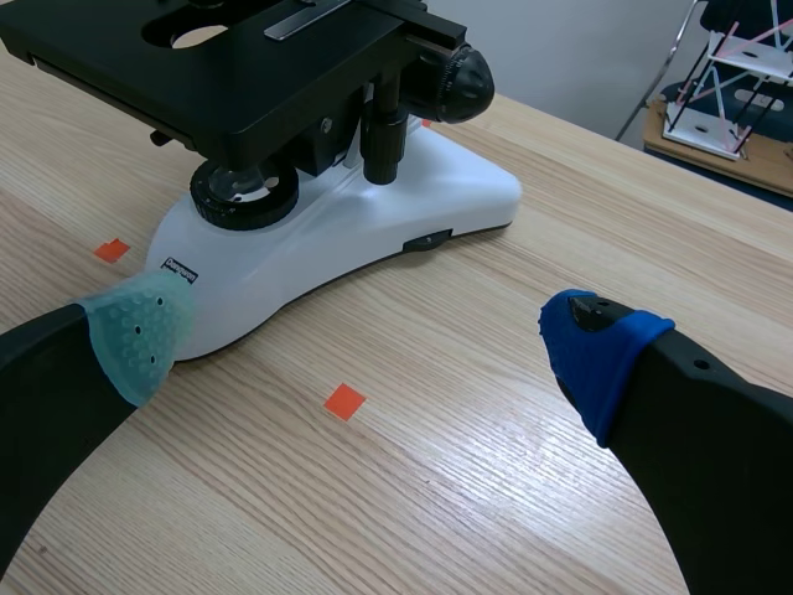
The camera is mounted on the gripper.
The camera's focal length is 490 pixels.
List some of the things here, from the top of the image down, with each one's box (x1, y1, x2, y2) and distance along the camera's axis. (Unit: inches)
orange square sticker: [94, 238, 130, 264], 14.2 in
orange square sticker: [325, 384, 366, 421], 12.2 in

